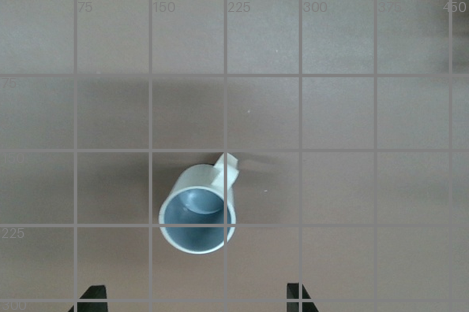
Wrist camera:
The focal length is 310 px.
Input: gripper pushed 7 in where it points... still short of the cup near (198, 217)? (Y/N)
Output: Y
